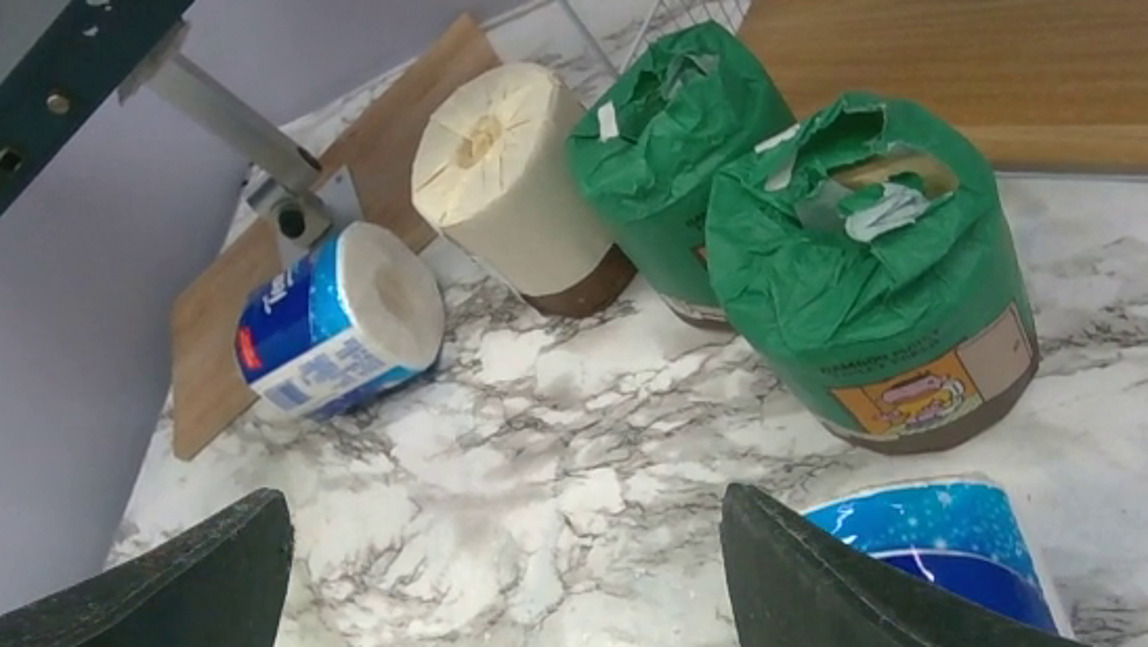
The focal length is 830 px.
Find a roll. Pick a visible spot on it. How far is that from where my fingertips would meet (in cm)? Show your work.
Where the fingertips would meet: pixel (502, 506), depth ≈ 14.9 cm
Roll: pixel (492, 181), depth ≈ 45.2 cm
Ahead = object depth - fingertip depth = 45.2 - 14.9 = 30.3 cm
Right of the fingertips ≈ -1.8 cm
Down from the fingertips ≈ -13.8 cm
Straight-line distance = sqrt(ahead^2 + right^2 + down^2) = sqrt(30.3^2 + (-1.8)^2 + (-13.8)^2) = 33.3 cm
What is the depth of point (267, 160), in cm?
68.8
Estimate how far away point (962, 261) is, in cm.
27.5
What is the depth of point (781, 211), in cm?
32.3
